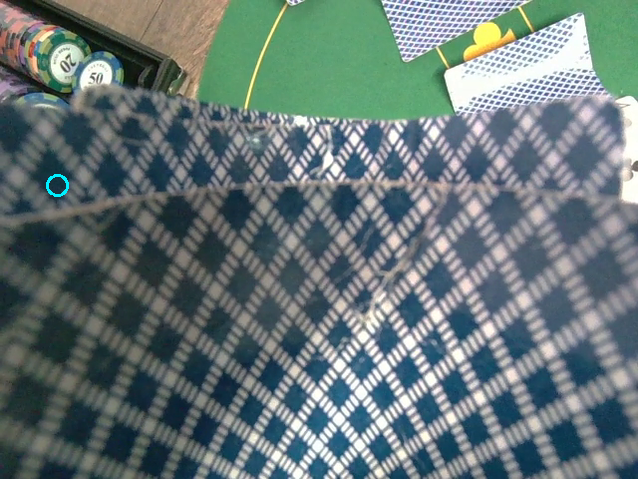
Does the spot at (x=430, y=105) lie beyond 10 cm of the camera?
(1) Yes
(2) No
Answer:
1
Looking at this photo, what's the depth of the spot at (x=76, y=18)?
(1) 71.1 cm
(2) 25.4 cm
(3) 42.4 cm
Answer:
2
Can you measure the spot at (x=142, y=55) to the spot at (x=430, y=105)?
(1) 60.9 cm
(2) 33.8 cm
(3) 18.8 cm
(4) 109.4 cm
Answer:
3
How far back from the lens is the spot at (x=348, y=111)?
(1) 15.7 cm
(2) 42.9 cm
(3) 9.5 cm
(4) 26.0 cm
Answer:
4
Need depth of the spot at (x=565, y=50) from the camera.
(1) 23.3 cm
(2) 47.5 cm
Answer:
1
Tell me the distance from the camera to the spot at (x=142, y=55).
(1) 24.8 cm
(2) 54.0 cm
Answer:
1
